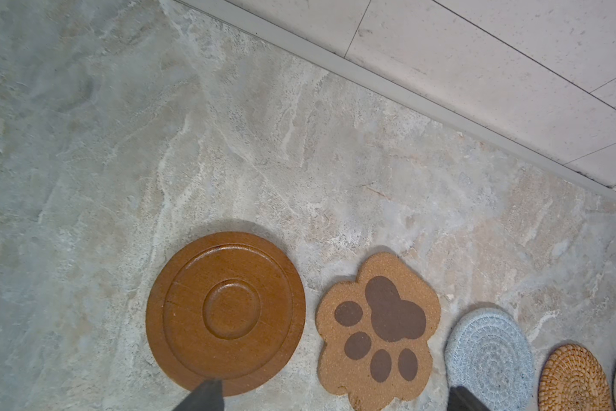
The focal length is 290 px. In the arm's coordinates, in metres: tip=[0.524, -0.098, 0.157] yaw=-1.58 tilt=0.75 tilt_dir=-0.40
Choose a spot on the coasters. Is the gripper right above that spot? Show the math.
Coasters: at (226, 306)
Spot straight below the gripper: (278, 333)
Offset right in the picture: about -0.039 m
Offset up in the picture: about 0.019 m
Picture right, in the arm's axes = (cos(yaw), sin(yaw)) = (cos(-1.58), sin(-1.58)) = (-0.009, -1.000)
Picture up, in the arm's axes = (-sin(yaw), cos(yaw)) = (1.000, -0.009)
Move = offset right * picture right + offset up * picture up = -0.039 * (-0.009, -1.000) + 0.019 * (1.000, -0.009) = (0.019, 0.039) m
Target = tip + move = (0.524, -0.098) + (0.019, 0.039) = (0.543, -0.059) m
Length of the move = sqrt(0.019^2 + 0.039^2) = 0.043 m
Lined up (within 0.02 m)? 0.043 >= 0.02, so no
